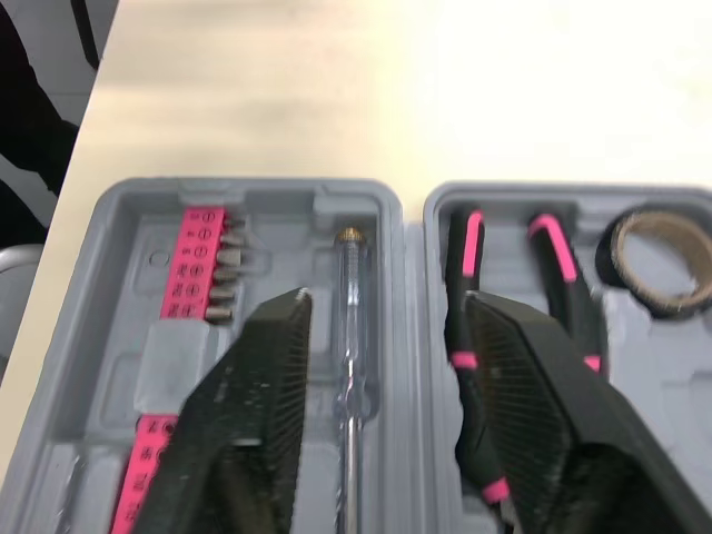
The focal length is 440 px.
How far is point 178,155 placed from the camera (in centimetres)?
20.3

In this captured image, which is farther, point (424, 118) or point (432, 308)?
point (424, 118)

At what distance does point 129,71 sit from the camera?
0.751 ft

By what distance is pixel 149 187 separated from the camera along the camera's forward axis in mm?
177

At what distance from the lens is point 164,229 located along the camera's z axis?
18.2 cm

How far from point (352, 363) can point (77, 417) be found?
95mm

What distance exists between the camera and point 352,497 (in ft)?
0.425

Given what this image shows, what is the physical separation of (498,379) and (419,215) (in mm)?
115

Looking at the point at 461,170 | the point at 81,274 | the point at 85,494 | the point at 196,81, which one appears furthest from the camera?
the point at 196,81

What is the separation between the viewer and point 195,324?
0.490 feet

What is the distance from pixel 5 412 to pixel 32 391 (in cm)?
1.0

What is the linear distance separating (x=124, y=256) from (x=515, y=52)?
21.7 centimetres

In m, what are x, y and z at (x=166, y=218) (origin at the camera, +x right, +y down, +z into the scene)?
(-0.081, -0.021, 0.184)

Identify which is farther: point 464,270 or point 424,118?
point 424,118

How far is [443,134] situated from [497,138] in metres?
0.026

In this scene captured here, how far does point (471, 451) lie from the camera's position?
132 mm

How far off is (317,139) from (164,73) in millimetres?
96

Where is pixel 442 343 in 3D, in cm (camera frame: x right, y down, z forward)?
(2.9, 2.6, 14.8)

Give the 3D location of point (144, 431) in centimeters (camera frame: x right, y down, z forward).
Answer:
(-6.7, 5.2, 13.6)

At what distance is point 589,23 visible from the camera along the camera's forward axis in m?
0.238

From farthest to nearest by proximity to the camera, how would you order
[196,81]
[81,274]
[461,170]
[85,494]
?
[196,81], [461,170], [81,274], [85,494]

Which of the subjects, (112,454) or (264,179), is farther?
(264,179)

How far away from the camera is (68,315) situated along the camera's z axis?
151mm
